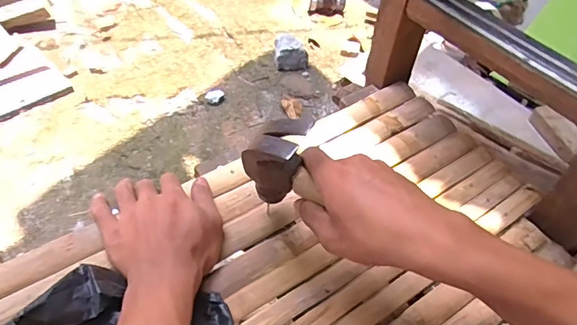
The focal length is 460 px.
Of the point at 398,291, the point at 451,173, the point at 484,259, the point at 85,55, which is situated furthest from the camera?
the point at 85,55

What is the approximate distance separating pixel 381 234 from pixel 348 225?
0.94 inches

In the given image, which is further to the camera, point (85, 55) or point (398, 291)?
point (85, 55)

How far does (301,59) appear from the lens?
133.7cm

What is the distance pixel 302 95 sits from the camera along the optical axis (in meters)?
1.298

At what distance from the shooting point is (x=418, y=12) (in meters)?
0.510

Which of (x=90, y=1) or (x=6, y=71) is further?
(x=90, y=1)

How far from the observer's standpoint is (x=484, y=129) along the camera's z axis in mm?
1107

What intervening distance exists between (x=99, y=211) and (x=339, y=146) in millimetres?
269

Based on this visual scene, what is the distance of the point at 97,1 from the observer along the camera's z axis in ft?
5.029

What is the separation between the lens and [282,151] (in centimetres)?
33.3

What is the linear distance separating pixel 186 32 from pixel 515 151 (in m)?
1.001

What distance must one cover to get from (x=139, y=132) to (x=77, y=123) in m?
0.157

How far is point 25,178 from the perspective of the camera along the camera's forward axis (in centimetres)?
102.7

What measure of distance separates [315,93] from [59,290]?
1032mm

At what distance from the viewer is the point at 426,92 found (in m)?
1.231

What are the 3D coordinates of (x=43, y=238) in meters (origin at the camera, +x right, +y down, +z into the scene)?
(-0.506, 0.156, 0.951)

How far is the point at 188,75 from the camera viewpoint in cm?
131.9

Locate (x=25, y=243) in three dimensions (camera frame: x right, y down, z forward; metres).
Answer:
(-0.537, 0.164, 0.937)

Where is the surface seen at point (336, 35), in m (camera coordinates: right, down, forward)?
(0.151, -0.398, 1.444)

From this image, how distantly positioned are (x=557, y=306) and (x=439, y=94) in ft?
3.292

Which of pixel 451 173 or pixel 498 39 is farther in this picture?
pixel 451 173

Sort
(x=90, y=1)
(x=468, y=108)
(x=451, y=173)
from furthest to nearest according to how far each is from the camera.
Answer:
(x=90, y=1) > (x=468, y=108) > (x=451, y=173)
